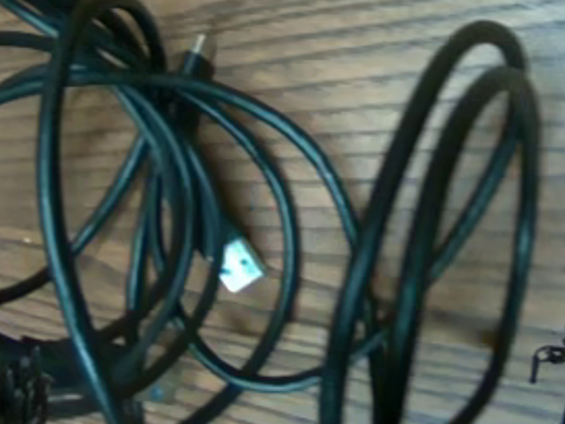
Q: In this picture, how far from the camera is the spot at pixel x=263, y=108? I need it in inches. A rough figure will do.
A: 8 in.
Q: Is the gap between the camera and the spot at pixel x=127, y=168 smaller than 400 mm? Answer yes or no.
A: Yes.
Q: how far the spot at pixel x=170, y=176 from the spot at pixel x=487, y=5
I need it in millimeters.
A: 102 mm.
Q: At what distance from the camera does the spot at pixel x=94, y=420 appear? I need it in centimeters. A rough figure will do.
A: 24 cm.
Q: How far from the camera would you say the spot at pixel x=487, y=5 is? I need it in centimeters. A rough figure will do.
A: 18 cm.
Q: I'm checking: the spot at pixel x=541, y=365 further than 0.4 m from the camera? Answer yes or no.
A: No.
